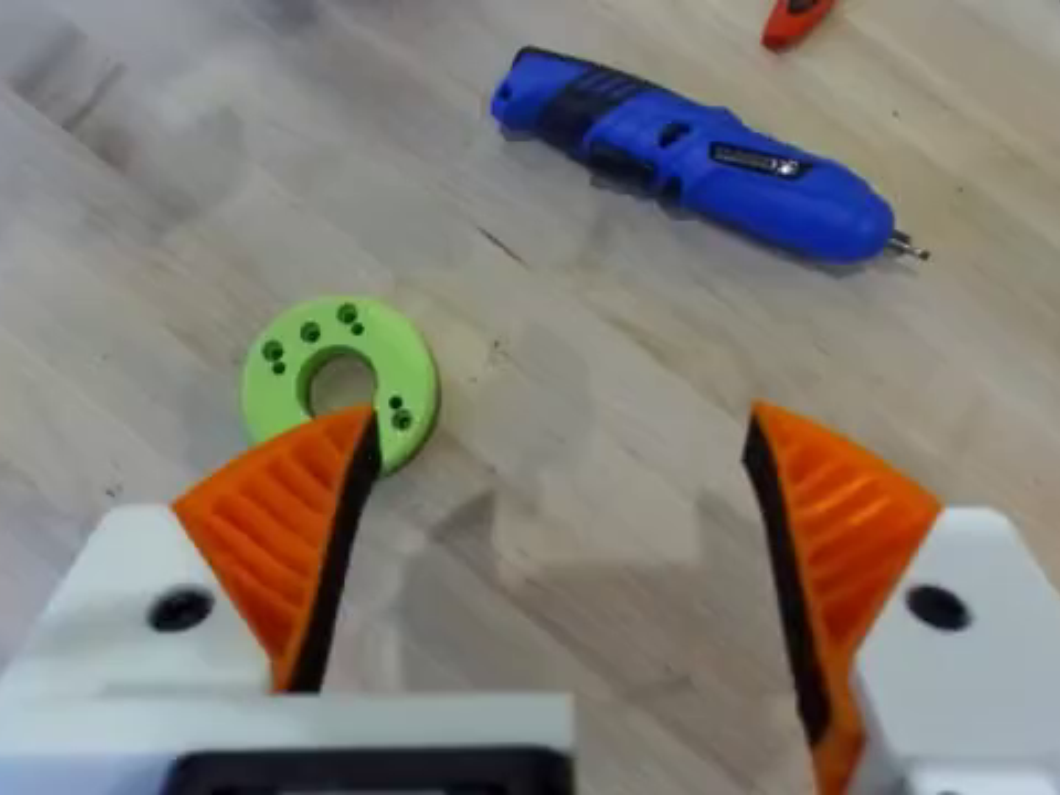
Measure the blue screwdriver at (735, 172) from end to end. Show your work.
Actual size ~ 19.6 cm
Opposite edges: (503, 75), (890, 238)
Size in the image = sqrt((890 - 503)**2 + (238 - 75)**2) = 420 px
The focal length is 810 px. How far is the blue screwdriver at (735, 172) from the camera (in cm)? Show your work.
Distance from the camera = focal length * actual size / size in the image = 810 * 19.6 / 420 = 37.8 cm
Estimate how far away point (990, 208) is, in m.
0.409
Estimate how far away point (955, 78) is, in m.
0.424
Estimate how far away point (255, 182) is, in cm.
39.9
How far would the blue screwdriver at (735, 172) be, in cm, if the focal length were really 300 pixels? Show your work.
Distance from the camera = focal length * actual size / size in the image = 300 * 19.6 / 420 = 14.0 cm
